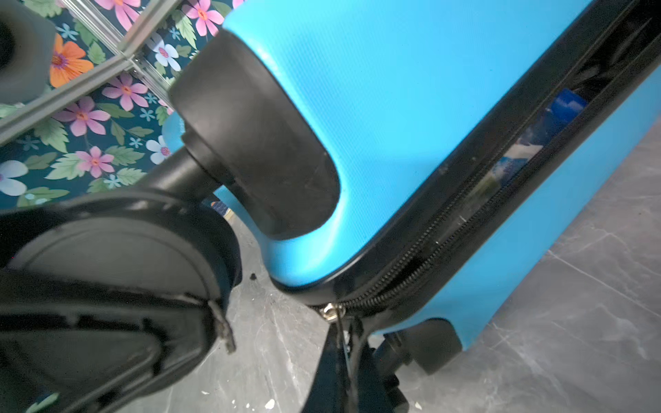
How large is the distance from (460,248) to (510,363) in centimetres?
18.0

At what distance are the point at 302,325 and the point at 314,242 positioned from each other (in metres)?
0.281

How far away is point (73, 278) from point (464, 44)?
14.4 cm

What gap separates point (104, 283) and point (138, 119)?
80.1 centimetres

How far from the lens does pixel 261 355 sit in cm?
32.2

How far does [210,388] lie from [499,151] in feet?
1.457

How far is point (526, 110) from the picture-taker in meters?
0.092

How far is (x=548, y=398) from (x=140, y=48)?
0.966 m

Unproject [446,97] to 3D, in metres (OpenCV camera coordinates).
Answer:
(0.036, -0.034, 0.084)

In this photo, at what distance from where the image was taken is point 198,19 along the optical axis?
0.519 meters

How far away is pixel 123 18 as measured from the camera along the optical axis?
1.821 ft

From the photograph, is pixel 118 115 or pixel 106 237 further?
pixel 118 115

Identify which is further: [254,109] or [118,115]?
[118,115]

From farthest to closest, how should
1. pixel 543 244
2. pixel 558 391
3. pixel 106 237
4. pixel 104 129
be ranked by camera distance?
1. pixel 104 129
2. pixel 558 391
3. pixel 543 244
4. pixel 106 237

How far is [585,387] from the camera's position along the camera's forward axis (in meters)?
0.172

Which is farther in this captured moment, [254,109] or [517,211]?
[517,211]

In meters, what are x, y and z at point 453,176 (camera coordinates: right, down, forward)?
(0.040, -0.008, 0.087)

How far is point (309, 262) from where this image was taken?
8.6 cm

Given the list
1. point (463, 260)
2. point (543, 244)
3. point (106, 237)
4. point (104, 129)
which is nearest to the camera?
point (106, 237)

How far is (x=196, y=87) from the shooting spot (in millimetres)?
71

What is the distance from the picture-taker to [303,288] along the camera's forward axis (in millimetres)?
91

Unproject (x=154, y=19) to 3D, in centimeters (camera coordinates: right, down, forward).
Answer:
(-43.8, -38.2, 52.5)

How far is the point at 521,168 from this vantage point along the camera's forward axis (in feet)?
0.347
